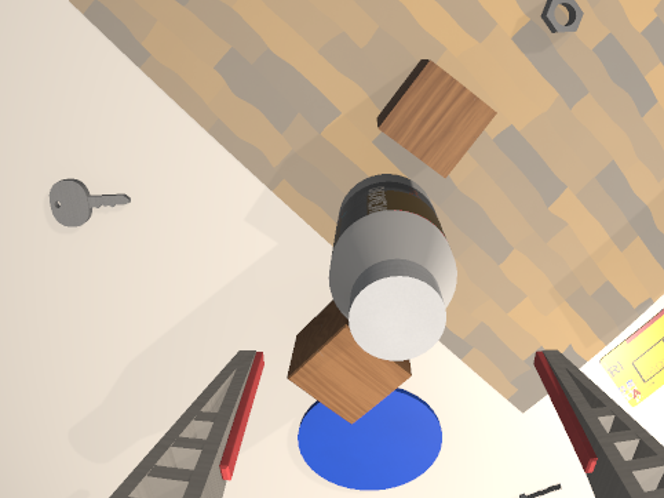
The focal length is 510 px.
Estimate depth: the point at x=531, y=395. From the lens, the point at x=531, y=395 is about 276 mm away.
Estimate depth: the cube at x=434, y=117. From the lens, the cube at x=434, y=117 is about 190 mm away.
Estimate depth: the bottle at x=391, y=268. From the lens, the bottle at x=391, y=268 is about 154 mm away.
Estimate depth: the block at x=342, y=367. From the lens, the block at x=342, y=367 is about 227 mm away.
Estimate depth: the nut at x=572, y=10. From the lens, the nut at x=572, y=10 is about 193 mm away.
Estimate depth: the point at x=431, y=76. From the lens, the point at x=431, y=76 is about 184 mm away.
